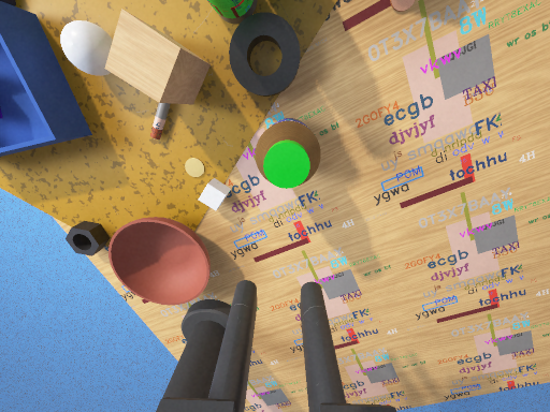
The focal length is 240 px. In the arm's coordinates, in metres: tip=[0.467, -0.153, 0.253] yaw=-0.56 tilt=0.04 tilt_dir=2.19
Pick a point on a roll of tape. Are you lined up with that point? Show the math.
Roll of tape: at (252, 37)
Spot straight below the gripper: (286, 185)
Gap right in the image ≈ -0.033 m
Gap up in the image ≈ 0.142 m
Image right, in the arm's axes = (cos(yaw), sin(yaw)) = (cos(-0.56), sin(-0.56)) = (0.847, -0.531)
Image up, in the arm's axes = (-sin(yaw), cos(yaw)) = (0.531, 0.847)
Move = gap right × image right + gap up × image up = -0.033 × (0.847, -0.531) + 0.142 × (0.531, 0.847) = (0.047, 0.138) m
New position = tip + move = (0.467, -0.153) + (0.047, 0.138) = (0.514, -0.015) m
Length of the move = √(0.047² + 0.138²) = 0.146 m
Lined up (within 0.02 m)? 0.146 ≥ 0.02, so no
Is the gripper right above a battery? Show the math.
Battery: at (159, 120)
Spot straight below the gripper: (286, 185)
Gap right in the image ≈ -0.137 m
Gap up in the image ≈ 0.071 m
Image right, in the arm's axes = (cos(yaw), sin(yaw)) = (cos(-0.56), sin(-0.56)) = (0.847, -0.531)
Image up, in the arm's axes = (-sin(yaw), cos(yaw)) = (0.531, 0.847)
Move = gap right × image right + gap up × image up = -0.137 × (0.847, -0.531) + 0.071 × (0.531, 0.847) = (-0.078, 0.133) m
New position = tip + move = (0.467, -0.153) + (-0.078, 0.133) = (0.389, -0.020) m
Length of the move = √((-0.078)² + 0.133²) = 0.154 m
Lined up (within 0.02 m)? 0.154 ≥ 0.02, so no
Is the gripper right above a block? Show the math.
Block: at (214, 194)
Spot straight below the gripper: (286, 185)
Gap right in the image ≈ -0.080 m
Gap up in the image ≈ -0.006 m
Image right, in the arm's axes = (cos(yaw), sin(yaw)) = (cos(-0.56), sin(-0.56)) = (0.847, -0.531)
Image up, in the arm's axes = (-sin(yaw), cos(yaw)) = (0.531, 0.847)
Move = gap right × image right + gap up × image up = -0.080 × (0.847, -0.531) + (-0.006) × (0.531, 0.847) = (-0.071, 0.037) m
New position = tip + move = (0.467, -0.153) + (-0.071, 0.037) = (0.396, -0.116) m
Length of the move = √((-0.071)² + 0.037²) = 0.080 m
Lined up (within 0.02 m)? 0.080 ≥ 0.02, so no
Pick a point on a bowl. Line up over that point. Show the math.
Bowl: at (160, 260)
Spot straight below the gripper: (286, 185)
Gap right in the image ≈ -0.171 m
Gap up in the image ≈ -0.111 m
Image right, in the arm's axes = (cos(yaw), sin(yaw)) = (cos(-0.56), sin(-0.56)) = (0.847, -0.531)
Image up, in the arm's axes = (-sin(yaw), cos(yaw)) = (0.531, 0.847)
Move = gap right × image right + gap up × image up = -0.171 × (0.847, -0.531) + (-0.111) × (0.531, 0.847) = (-0.204, -0.003) m
New position = tip + move = (0.467, -0.153) + (-0.204, -0.003) = (0.263, -0.156) m
Length of the move = √((-0.204)² + (-0.003)²) = 0.204 m
Already lined up (within 0.02 m)? 0.204 ≥ 0.02, so no
